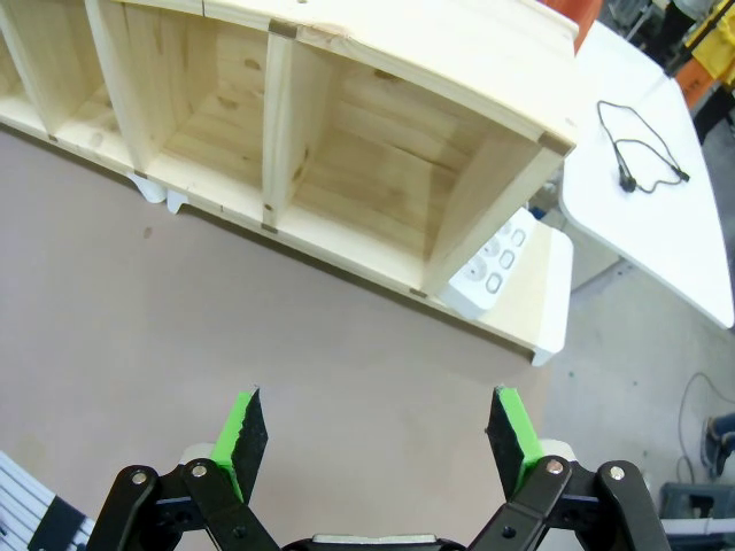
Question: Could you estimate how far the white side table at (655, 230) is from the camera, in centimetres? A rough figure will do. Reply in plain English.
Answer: Its depth is about 78cm.

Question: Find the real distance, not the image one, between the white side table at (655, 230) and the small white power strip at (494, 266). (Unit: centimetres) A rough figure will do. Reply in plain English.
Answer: Roughly 59cm in a straight line.

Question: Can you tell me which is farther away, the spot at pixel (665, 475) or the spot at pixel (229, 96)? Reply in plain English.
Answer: the spot at pixel (665, 475)

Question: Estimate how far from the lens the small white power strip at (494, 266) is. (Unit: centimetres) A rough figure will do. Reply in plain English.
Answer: Maybe 49cm.

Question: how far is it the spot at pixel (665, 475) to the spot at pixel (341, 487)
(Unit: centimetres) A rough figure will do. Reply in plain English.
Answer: Around 200cm.

